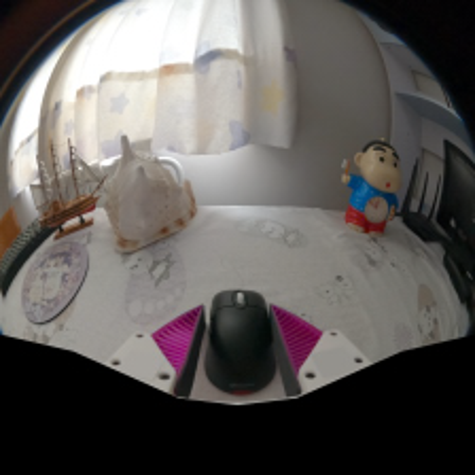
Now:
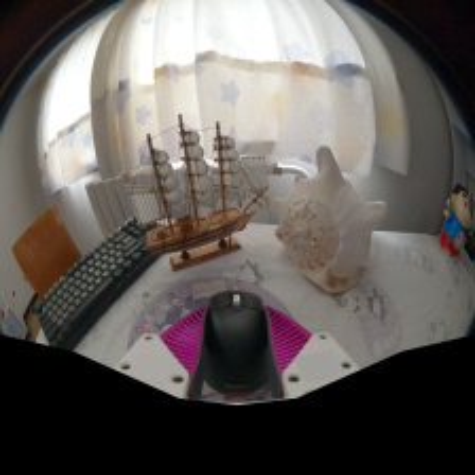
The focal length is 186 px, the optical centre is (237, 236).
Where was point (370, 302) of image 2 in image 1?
[154, 264]
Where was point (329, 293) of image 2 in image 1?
[120, 252]
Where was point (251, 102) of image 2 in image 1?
[136, 108]
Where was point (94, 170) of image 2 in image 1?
[38, 175]
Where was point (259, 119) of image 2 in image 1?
[142, 121]
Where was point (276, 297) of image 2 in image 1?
[88, 254]
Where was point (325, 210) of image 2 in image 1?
[115, 184]
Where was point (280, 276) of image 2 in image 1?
[100, 241]
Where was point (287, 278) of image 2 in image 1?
[102, 242]
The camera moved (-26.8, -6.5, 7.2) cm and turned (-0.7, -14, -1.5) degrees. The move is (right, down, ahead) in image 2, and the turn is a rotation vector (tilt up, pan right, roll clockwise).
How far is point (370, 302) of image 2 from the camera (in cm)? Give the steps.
Match in image 1: (154, 264)
Lens distortion: too large to triangulate
Depth by eye ≈ 21.9 cm
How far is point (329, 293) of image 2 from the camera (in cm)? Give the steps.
Match in image 1: (120, 252)
Lens distortion: too large to triangulate
Depth by eye ≈ 24.8 cm
